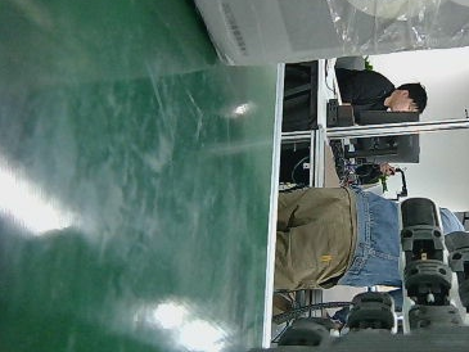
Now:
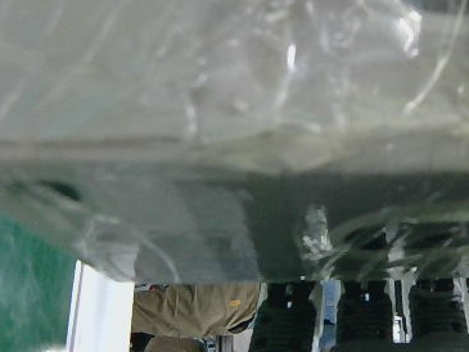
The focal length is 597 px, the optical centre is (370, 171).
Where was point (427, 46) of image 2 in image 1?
out of view
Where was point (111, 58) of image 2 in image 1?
out of view
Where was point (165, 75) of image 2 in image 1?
out of view
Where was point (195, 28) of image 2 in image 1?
out of view
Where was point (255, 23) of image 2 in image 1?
out of view
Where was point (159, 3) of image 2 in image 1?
out of view
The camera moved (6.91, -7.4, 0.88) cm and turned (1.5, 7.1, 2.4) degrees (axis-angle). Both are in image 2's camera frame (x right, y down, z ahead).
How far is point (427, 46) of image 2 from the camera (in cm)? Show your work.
In image 1: out of view, so can't triangulate
Depth ≈ 14.8 cm
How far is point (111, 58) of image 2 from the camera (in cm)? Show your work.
In image 1: out of view, so can't triangulate
Depth ≈ 14.2 cm
